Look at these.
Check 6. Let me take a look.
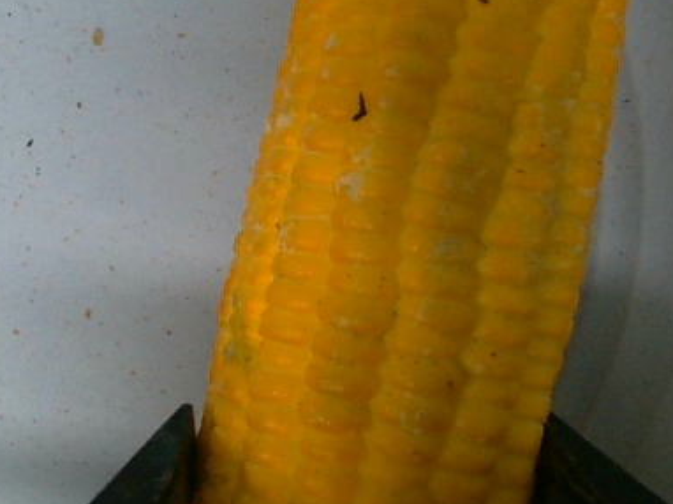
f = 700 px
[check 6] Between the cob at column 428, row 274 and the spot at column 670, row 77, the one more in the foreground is the cob at column 428, row 274.
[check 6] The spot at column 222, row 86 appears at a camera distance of 5.0 inches.
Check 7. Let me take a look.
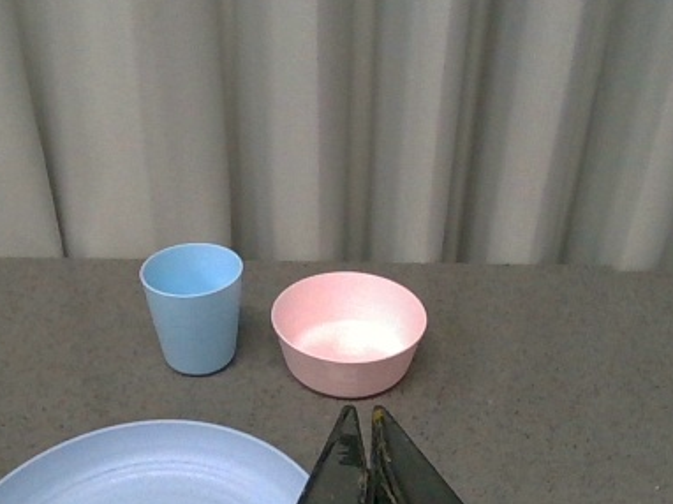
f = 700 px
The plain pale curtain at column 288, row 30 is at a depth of 23.5 inches.
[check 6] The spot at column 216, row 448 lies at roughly 3.4 inches from the camera.
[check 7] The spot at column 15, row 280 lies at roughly 25.6 inches from the camera.
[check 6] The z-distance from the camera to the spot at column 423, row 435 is 3.1 inches.
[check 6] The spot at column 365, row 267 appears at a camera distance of 3.2 inches.
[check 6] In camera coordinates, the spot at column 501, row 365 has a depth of 3.2 inches.
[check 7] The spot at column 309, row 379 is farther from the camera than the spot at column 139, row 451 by 2.9 inches.
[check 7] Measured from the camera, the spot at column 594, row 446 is 19.1 inches away.
